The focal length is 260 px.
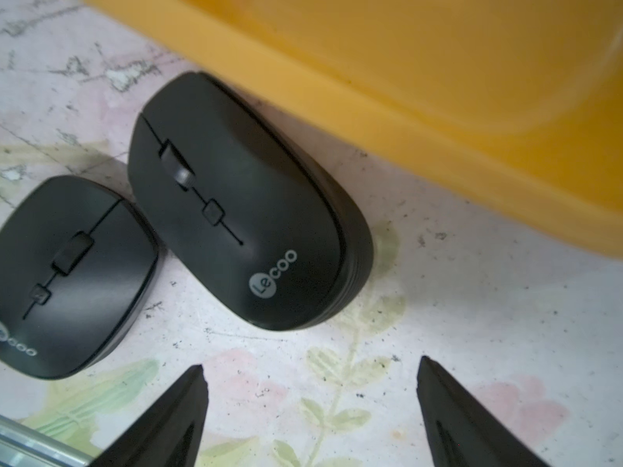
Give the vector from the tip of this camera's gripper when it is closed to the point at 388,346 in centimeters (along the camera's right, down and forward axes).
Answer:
(3.7, 0.1, 3.2)

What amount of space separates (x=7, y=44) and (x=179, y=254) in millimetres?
101

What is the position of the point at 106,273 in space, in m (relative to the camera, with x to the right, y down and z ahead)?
(-0.080, 0.014, 0.102)

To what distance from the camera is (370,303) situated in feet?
0.398

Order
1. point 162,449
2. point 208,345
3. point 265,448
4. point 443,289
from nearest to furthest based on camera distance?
point 162,449
point 443,289
point 208,345
point 265,448

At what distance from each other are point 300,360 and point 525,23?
15.1cm

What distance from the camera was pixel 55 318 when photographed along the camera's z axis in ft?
0.337

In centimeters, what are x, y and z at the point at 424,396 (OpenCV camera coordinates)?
(3.9, 5.3, 9.2)

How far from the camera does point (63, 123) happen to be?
0.351ft

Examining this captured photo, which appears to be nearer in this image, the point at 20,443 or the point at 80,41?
the point at 80,41

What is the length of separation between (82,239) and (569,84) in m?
0.174

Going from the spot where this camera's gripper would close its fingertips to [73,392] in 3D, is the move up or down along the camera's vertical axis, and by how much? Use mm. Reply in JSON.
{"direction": "down", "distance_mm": 41}

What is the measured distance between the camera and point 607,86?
0.077 meters

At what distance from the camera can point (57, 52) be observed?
0.323 ft

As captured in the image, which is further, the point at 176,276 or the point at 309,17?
the point at 176,276

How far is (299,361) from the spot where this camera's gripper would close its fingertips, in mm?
42

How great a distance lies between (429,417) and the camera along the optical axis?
8.8 cm

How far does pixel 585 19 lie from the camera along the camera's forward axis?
0.078 metres

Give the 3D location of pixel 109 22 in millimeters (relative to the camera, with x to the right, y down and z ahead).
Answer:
(-73, -71, 94)

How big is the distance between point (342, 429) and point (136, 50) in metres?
0.192

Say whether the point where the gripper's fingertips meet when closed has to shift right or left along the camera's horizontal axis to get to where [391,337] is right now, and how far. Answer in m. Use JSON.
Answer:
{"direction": "right", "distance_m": 0.038}

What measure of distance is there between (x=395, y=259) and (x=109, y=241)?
11.5 cm

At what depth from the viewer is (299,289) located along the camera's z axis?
9.0 centimetres

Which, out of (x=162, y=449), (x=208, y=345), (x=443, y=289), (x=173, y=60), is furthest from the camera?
(x=208, y=345)

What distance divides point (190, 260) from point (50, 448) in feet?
0.672

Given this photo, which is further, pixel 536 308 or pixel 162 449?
pixel 536 308

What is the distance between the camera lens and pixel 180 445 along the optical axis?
0.267ft
